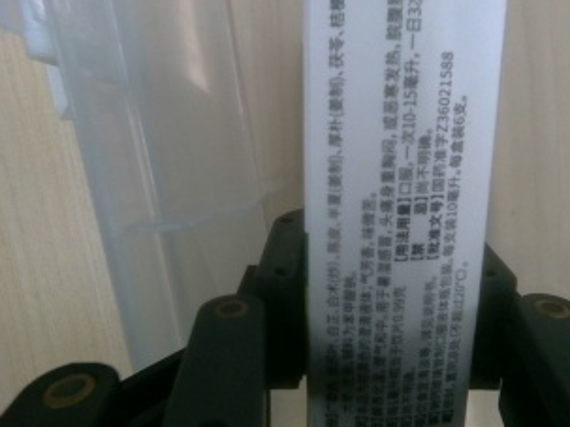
Q: Say which is more distant from the camera: the white box at (401, 177) or the bin at (175, 158).
A: the bin
Q: Tell me whether the spot at (68, 241) is closer to the camera than the spot at (367, 74).
A: no
Q: Order the spot at (264, 79) and the spot at (486, 330) by distance to the camera: which is closest?
A: the spot at (486, 330)
Q: For the spot at (405, 279) and the spot at (512, 96), which is farther from the camera?
A: the spot at (512, 96)
Q: what's the real distance the white box at (401, 177) to the bin at (175, 158)
(in inches) Round it.
A: 5 in
Q: dist the spot at (367, 74) to the spot at (68, 241) (inches)? Round it.
A: 7 in
Q: how far is it the spot at (264, 79) to the spot at (486, 330)
(in inches) Round it.
A: 5 in
